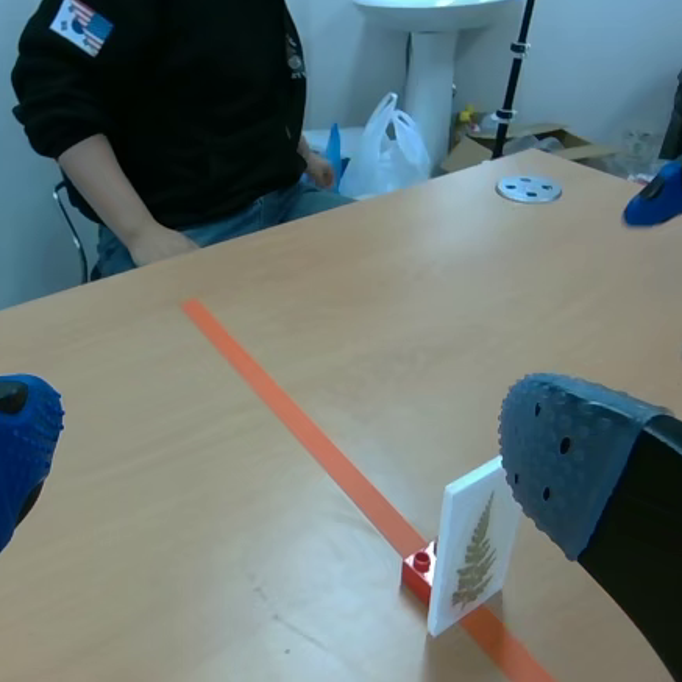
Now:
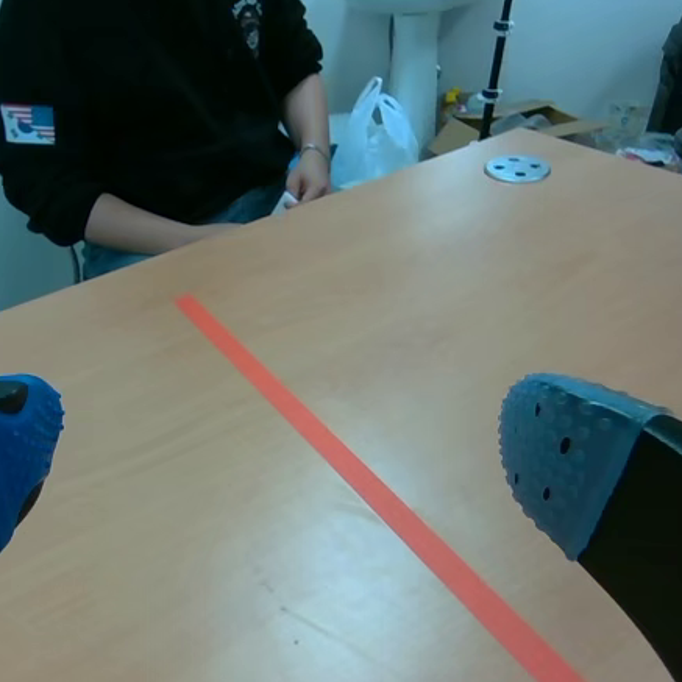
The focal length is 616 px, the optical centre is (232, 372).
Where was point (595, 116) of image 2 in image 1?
[608, 141]
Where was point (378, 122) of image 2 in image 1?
[391, 137]
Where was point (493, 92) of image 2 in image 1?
[508, 113]
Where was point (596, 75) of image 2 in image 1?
[611, 101]
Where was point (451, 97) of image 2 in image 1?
[465, 116]
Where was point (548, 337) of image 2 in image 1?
[553, 358]
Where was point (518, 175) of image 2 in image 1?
[530, 195]
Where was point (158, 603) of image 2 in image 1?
[151, 605]
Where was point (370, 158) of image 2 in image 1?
[382, 173]
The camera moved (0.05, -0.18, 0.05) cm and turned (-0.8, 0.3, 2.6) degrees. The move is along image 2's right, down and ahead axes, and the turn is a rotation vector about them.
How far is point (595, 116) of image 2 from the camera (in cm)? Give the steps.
Match in image 1: (608, 141)
Lens distortion: small
Corrected for the turn = (608, 141) rotated by (0.8, -0.3, -2.6) degrees = (595, 115)
Disparity in y = 115 − 116 = -1 px, too small to triangulate
Depth ≈ 249.5 cm
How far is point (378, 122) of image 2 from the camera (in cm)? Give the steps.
Match in image 1: (391, 137)
Lens distortion: small
Corrected for the turn = (391, 137) rotated by (0.8, -0.3, -2.6) degrees = (377, 120)
Disparity in y = 120 − 122 = -2 px, too small to triangulate
Depth ≈ 202.7 cm
